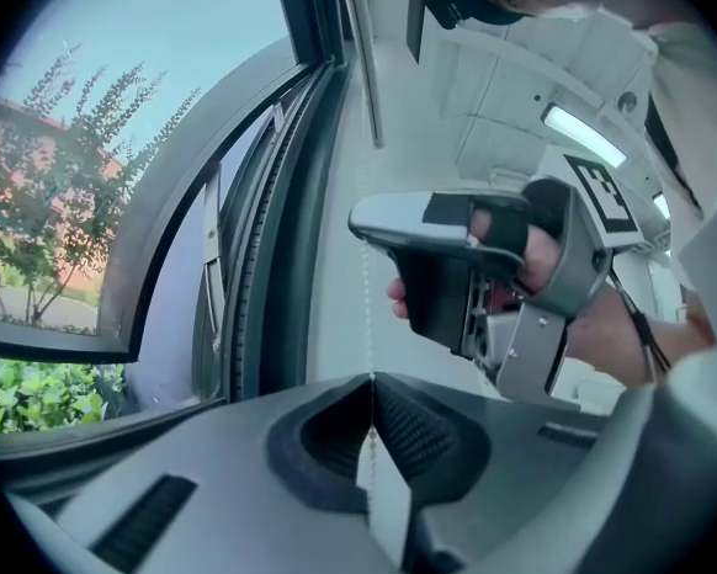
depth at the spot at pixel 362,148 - 30.2 centimeters
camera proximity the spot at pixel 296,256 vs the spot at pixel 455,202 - The spot at pixel 455,202
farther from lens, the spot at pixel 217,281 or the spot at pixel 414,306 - The spot at pixel 217,281
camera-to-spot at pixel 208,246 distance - 21.1 centimeters
